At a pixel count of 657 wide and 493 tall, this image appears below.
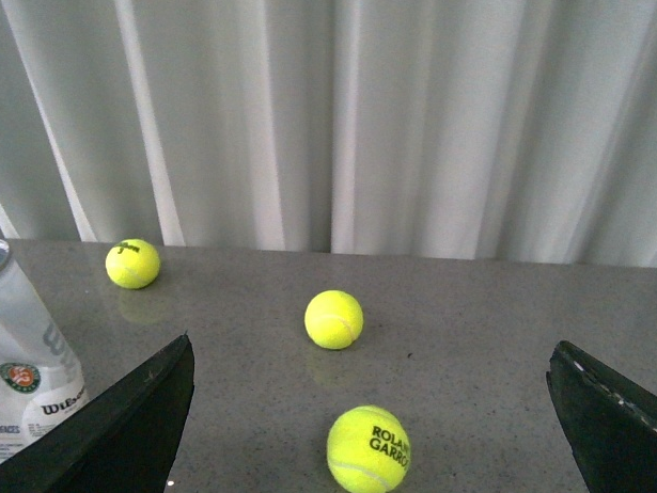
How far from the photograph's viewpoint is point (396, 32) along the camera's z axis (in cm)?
53.5

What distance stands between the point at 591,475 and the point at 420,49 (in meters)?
0.561

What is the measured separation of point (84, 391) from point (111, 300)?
278 millimetres

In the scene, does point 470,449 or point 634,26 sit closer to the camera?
point 470,449

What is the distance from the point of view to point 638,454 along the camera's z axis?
7.3cm

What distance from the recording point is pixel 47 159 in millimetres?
655

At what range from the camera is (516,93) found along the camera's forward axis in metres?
0.572

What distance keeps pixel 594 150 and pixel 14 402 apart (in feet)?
2.279

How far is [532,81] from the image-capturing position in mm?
570

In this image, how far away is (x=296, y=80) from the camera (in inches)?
22.36

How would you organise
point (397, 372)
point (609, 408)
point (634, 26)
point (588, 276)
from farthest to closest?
1. point (588, 276)
2. point (634, 26)
3. point (397, 372)
4. point (609, 408)

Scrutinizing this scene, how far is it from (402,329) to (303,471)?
0.221 meters

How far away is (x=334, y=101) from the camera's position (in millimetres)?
591

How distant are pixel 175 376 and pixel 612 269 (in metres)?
0.754

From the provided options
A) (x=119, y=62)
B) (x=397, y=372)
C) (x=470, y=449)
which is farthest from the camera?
(x=119, y=62)

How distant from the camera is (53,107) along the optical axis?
1.918 ft

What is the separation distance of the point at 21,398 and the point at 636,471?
1.129 ft

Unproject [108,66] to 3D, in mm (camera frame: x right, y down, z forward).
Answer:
(-303, -248, 586)

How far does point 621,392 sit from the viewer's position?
0.078 meters

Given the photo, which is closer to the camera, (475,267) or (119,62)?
(119,62)

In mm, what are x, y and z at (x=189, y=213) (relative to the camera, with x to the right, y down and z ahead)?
(-221, -52, 680)

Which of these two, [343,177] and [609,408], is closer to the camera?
[609,408]

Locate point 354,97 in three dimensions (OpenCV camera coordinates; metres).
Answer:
(0.034, -0.196, 0.562)
